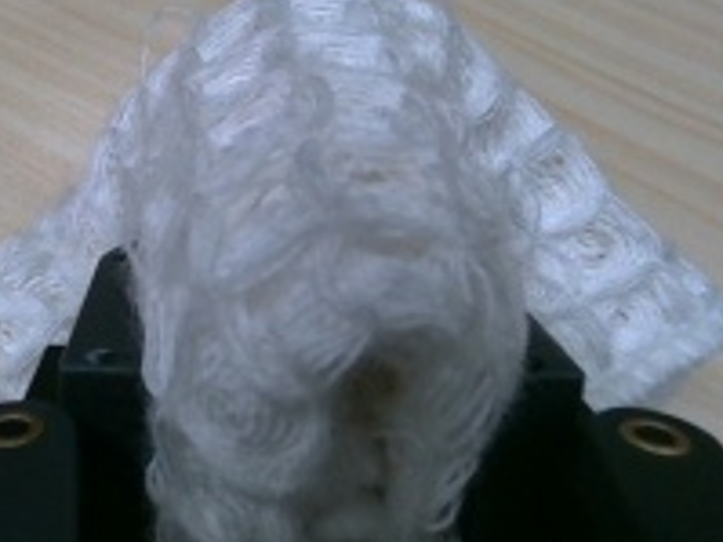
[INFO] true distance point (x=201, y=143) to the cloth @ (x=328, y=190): 1.6cm
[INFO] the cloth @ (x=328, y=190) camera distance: 6.9cm
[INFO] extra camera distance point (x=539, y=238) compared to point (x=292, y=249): 3.5cm
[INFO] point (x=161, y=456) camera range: 7.1cm
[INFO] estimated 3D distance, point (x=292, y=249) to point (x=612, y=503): 3.2cm
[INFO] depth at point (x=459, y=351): 6.9cm
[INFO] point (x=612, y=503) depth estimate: 6.7cm
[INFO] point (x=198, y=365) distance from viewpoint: 6.7cm
